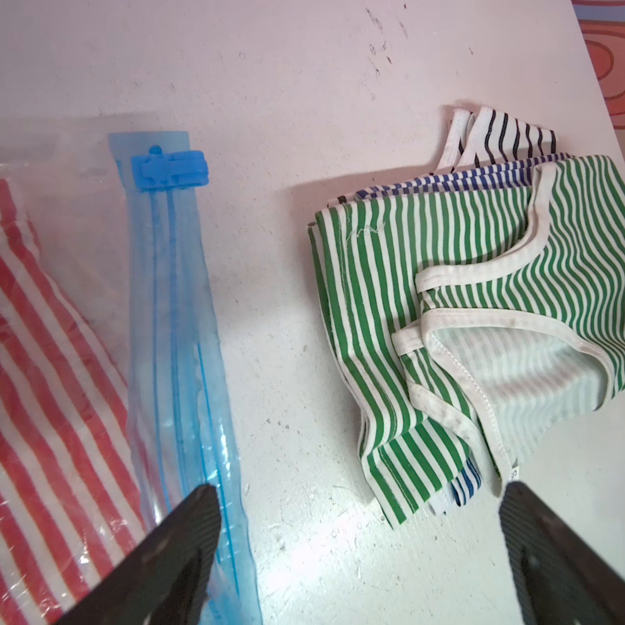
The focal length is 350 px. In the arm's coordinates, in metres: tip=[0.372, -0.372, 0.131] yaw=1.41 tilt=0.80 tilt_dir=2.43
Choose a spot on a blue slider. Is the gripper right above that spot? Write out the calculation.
Blue slider: at (169, 170)
Where the gripper would land: (261, 442)
Gap right in the image ≈ -0.056 m
Gap up in the image ≈ 0.119 m
Image right, in the arm's axes = (cos(yaw), sin(yaw)) = (cos(1.41), sin(1.41)) = (0.160, 0.987)
Image up, in the arm's axes = (-sin(yaw), cos(yaw)) = (-0.987, 0.160)
Move = gap right × image right + gap up × image up = -0.056 × (0.160, 0.987) + 0.119 × (-0.987, 0.160) = (-0.126, -0.036) m
Goal = tip + move = (0.372, -0.372) + (-0.126, -0.036) = (0.246, -0.408) m
Distance to move = √((-0.126)² + (-0.036)²) = 0.131 m
Lined up (within 0.02 m)? 0.131 ≥ 0.02, so no
